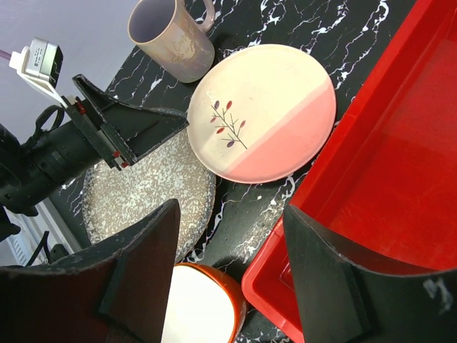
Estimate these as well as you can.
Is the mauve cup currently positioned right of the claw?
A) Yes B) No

B)

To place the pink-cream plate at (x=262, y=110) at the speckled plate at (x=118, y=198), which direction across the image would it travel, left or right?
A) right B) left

B)

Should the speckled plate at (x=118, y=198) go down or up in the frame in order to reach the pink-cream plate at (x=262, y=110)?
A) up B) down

A)

